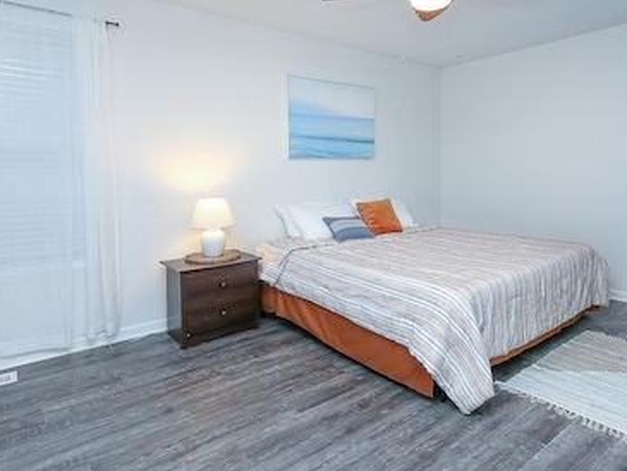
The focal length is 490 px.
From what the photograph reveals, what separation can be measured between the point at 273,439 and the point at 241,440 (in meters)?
0.15

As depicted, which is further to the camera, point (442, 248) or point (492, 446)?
point (442, 248)

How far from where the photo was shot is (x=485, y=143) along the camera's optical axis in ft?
17.8

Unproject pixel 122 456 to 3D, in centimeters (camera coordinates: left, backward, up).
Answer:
(84, -227, -100)

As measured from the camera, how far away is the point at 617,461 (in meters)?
1.86

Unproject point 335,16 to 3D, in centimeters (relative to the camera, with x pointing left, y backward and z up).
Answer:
(-22, -410, 173)

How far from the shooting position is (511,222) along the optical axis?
515 centimetres

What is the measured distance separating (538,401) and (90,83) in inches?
138

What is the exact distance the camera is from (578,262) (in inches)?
134

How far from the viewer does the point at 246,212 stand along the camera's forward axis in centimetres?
448

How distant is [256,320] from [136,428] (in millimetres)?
1578

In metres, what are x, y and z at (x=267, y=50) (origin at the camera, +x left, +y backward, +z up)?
(0.36, -4.54, 1.58)

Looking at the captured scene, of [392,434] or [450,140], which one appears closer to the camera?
[392,434]

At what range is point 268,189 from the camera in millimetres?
4594

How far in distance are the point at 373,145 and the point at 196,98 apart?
1923 millimetres

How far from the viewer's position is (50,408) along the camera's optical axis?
2.82m

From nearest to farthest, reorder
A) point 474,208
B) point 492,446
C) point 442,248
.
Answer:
point 492,446
point 442,248
point 474,208

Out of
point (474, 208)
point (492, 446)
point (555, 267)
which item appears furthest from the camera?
point (474, 208)

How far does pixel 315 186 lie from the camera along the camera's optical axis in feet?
16.0

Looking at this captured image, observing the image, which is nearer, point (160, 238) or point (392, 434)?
point (392, 434)

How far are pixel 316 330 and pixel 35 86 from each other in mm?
2376

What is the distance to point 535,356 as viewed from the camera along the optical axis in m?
3.06

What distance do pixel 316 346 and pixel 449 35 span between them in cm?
303
